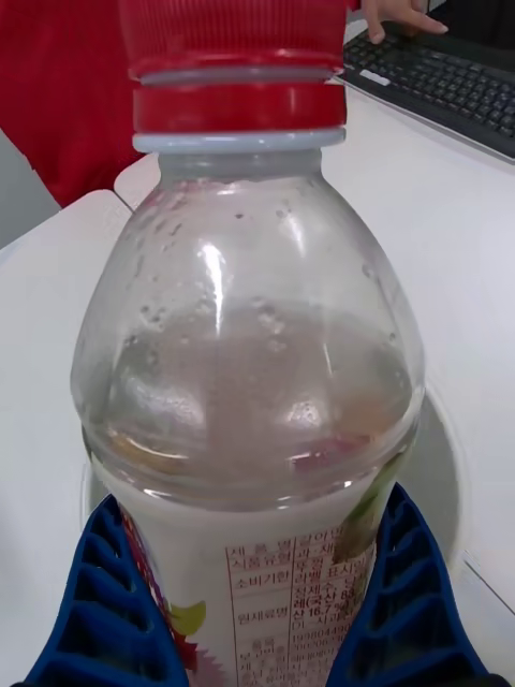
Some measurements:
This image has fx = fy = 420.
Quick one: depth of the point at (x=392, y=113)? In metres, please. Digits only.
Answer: 0.683
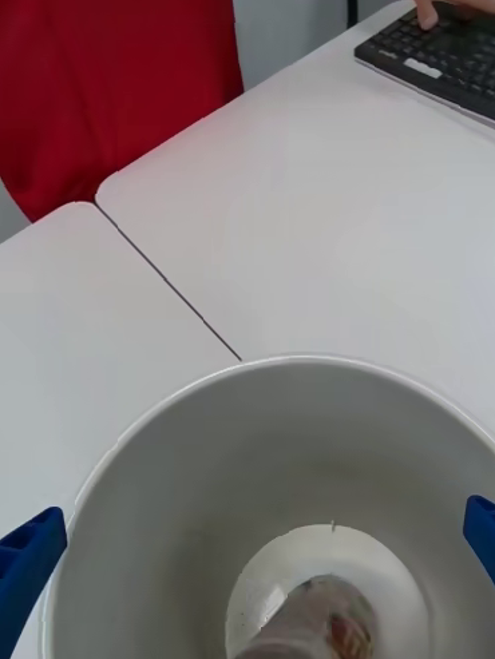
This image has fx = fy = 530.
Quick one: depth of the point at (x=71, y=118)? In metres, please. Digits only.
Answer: 0.688
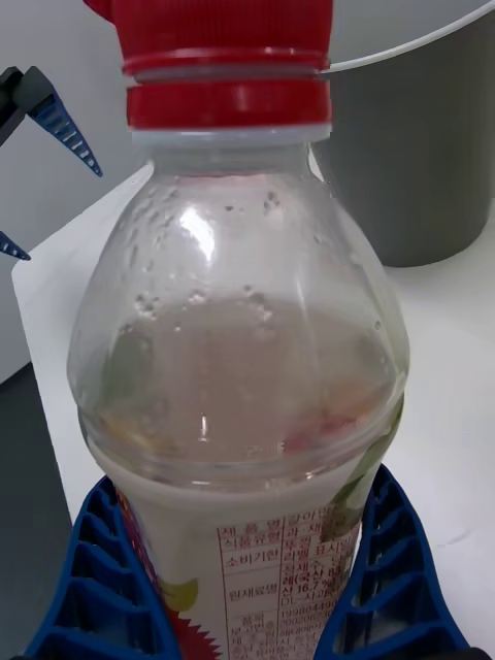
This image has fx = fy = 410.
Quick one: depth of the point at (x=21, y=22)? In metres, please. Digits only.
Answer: 1.155
